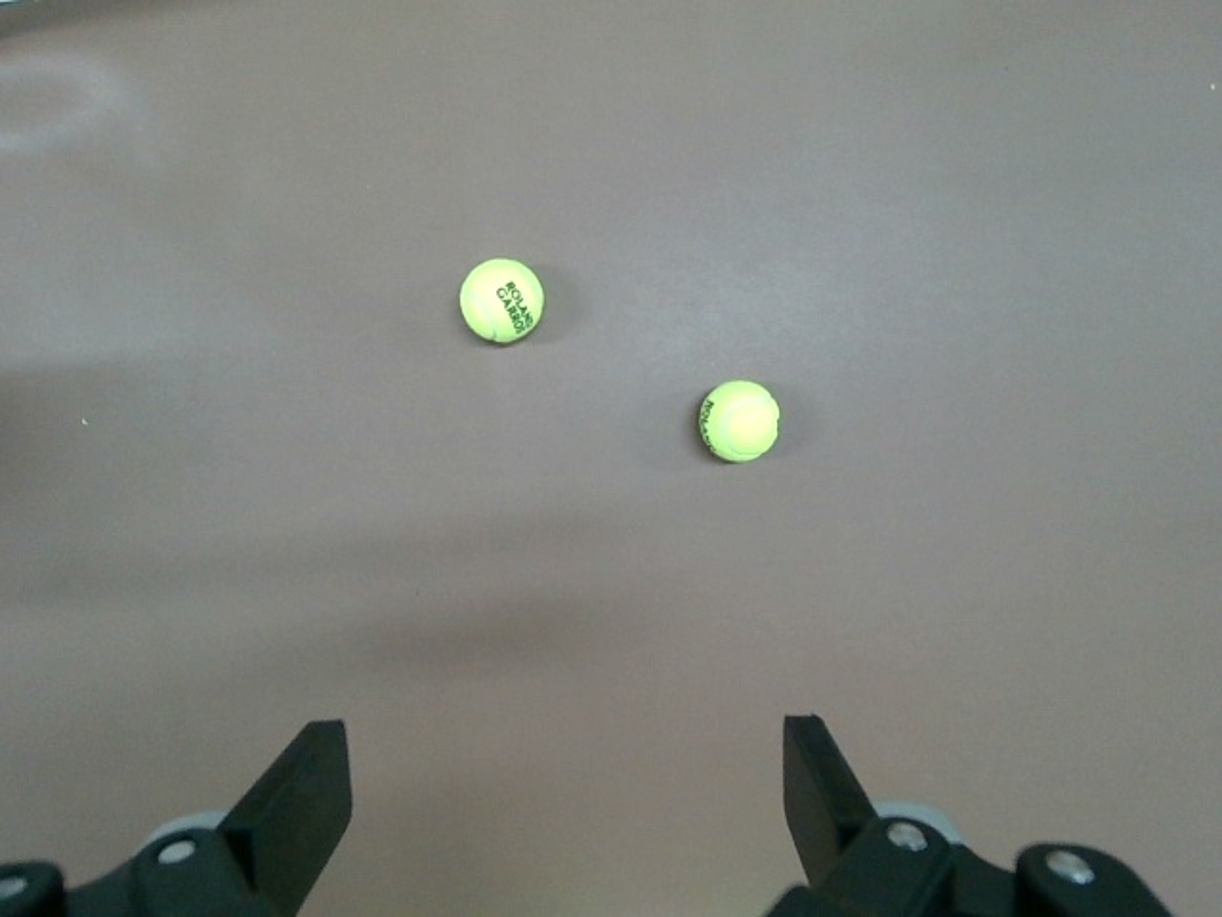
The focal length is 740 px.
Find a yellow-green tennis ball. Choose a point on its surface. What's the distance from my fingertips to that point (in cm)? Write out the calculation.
Where the fingertips would meet: at (567, 730), depth: about 16.4 cm
Yellow-green tennis ball: at (503, 291), depth: about 59.4 cm
Ahead = object depth - fingertip depth = 59.4 - 16.4 = 43.0 cm
Right of the fingertips: about -8.0 cm
Down from the fingertips: about -19.6 cm
Straight-line distance = sqrt(ahead^2 + right^2 + down^2) = sqrt(43.0^2 + (-8.0)^2 + (-19.6)^2) = 47.9 cm
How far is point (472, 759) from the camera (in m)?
0.696
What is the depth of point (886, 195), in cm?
63.8
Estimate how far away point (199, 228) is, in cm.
65.1
